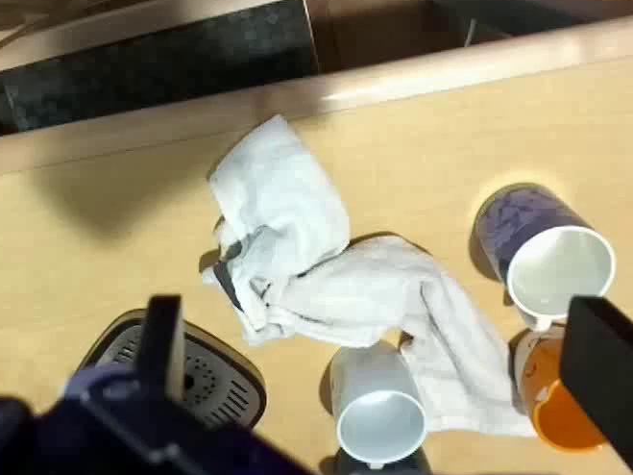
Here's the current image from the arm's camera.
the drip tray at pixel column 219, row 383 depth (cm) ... 64.2
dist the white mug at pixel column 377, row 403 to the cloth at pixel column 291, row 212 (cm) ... 20.1
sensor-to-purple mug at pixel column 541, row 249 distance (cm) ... 59.5
